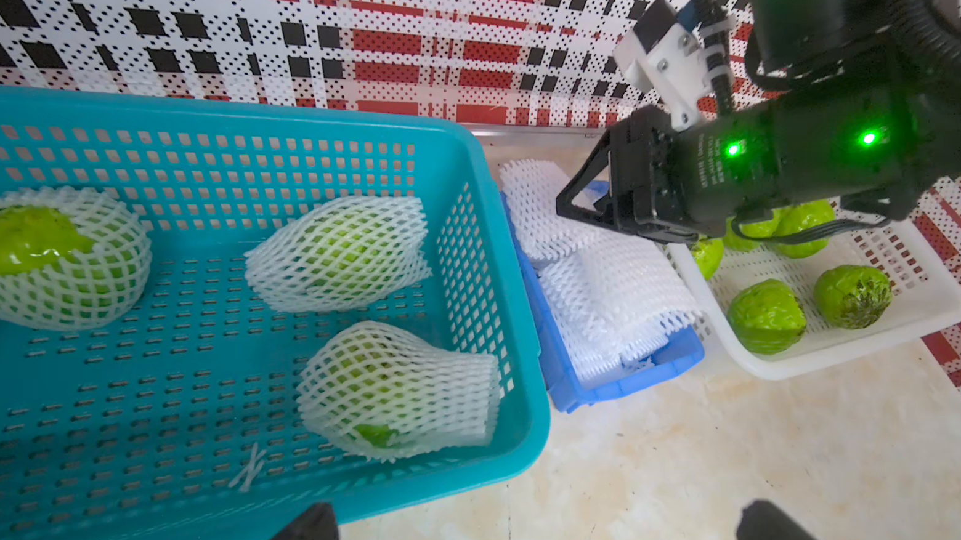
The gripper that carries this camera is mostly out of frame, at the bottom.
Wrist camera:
Q: Robot, how far forward along the gripper's axis is the white basket @ (836, 354) from your fingertips? Measure in millimetres. Answer in a sentence.
A: It's 218 millimeters.
Q: How far is the white basket @ (836, 354) laterally from where the fingertips are? Measure in millimetres. Tell me briefly.
A: 244 millimeters to the right, roughly.
Q: As viewed from the wrist camera, by how much is the teal basket @ (196, 112) above or below the gripper's line? Measure in millimetres. Answer in a sentence.
A: The teal basket @ (196, 112) is 63 millimeters up.
Q: Where's the teal basket @ (196, 112) relative to the claw, left or right? Tell me briefly.
A: Left.
Q: remaining end effector advance to the teal basket @ (196, 112)? Measure in millimetres. Tell me briefly.
A: Close to 231 millimeters.
